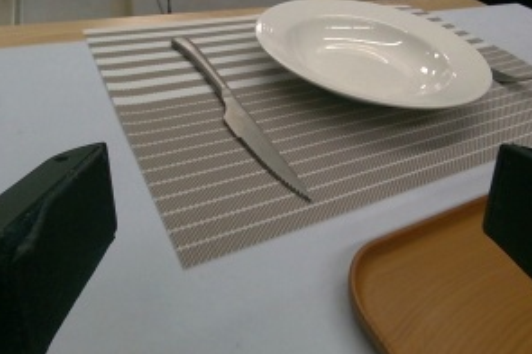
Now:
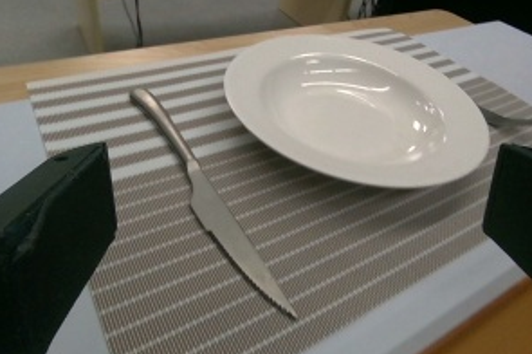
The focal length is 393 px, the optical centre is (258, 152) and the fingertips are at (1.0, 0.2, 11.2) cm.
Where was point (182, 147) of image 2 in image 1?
[217, 80]
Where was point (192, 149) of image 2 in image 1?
[225, 81]
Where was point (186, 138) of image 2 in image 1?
[221, 74]
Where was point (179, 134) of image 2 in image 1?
[215, 71]
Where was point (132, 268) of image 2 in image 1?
[175, 157]
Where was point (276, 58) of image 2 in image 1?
[301, 15]
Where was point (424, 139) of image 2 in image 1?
[432, 81]
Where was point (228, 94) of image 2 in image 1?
[259, 37]
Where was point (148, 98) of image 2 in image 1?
[188, 44]
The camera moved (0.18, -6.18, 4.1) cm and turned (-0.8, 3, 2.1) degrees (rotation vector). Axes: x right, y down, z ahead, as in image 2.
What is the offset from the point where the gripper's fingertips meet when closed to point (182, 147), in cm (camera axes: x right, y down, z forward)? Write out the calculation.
In image 1: (217, 80)
Lens distortion: small
Without the rotation = (217, 80) rotated by (0.8, -3, -2.1) degrees = (193, 76)
Shift in y = 76 - 147 = -71 px
Pixels from centre = 76 - 152 = -76 px
Depth = (focal length * move down - pixels from centre * move ahead) / shift = (393 * (-6.18) - (-76) * 4.1) / (-71) = (-2428.74 - (-311.6)) / (-71) = -2117.14 / (-71) = 29.8 cm
Right of the camera = (x - centre x) * depth / focal length = (182 - 258) * 29.8 / 393 = -5.8 cm
Down from the camera = (y - centre y) * depth / focal length = (147 - 152) * 29.8 / 393 = -0.4 cm
Offset = (right, down, depth) - fingertips = (-5.8, -0.4, 29.8) - (1.0, 0.2, 11.2) = (-6.8, -0.6, 18.6) cm
Would closing now pinch that exact spot? no
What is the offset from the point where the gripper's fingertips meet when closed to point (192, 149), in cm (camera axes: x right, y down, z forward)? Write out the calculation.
In image 1: (225, 81)
Lens distortion: small
Without the rotation = (225, 81) rotated by (0.8, -3, -2.1) degrees = (201, 77)
Shift in y = 77 - 149 = -72 px
Pixels from centre = 77 - 152 = -75 px
Depth = (focal length * move down - pixels from centre * move ahead) / shift = (393 * (-6.18) - (-75) * 4.1) / (-72) = (-2428.74 - (-307.5)) / (-72) = -2121.24 / (-72) = 29.5 cm
Right of the camera = (x - centre x) * depth / focal length = (192 - 258) * 29.5 / 393 = -5.0 cm
Down from the camera = (y - centre y) * depth / focal length = (149 - 152) * 29.5 / 393 = -0.2 cm
Offset = (right, down, depth) - fingertips = (-5.0, -0.2, 29.5) - (1.0, 0.2, 11.2) = (-6.0, -0.4, 18.3) cm
Would closing now pinch that exact spot? no
